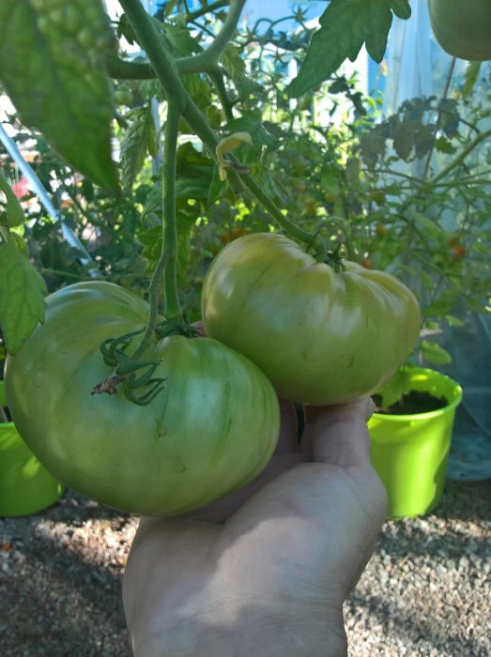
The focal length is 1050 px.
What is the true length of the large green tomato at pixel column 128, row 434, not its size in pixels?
~11.7 centimetres.

